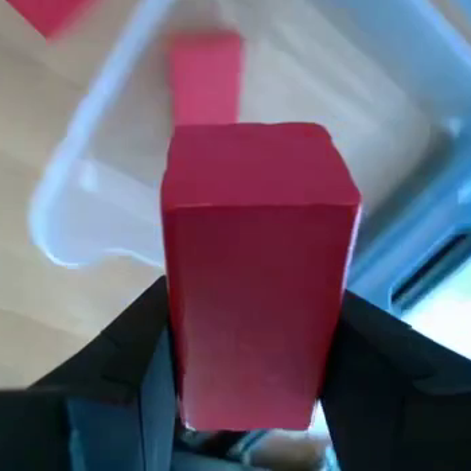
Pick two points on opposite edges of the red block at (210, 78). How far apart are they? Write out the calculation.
True size ≈ 3.1 cm
Endpoints: (168, 78), (240, 78)
Size in the image = 240 − 168 = 72 px
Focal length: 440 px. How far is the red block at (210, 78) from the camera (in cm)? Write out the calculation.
Distance from the camera = focal length × true size / size in the image = 440 × 3.1 / 72 = 18.9 cm
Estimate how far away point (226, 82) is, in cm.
19.2
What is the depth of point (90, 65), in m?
0.20
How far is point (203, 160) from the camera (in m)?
0.08
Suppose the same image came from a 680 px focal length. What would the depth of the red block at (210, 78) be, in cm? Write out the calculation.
Distance from the camera = focal length × true size / size in the image = 680 × 3.1 / 72 = 29.3 cm
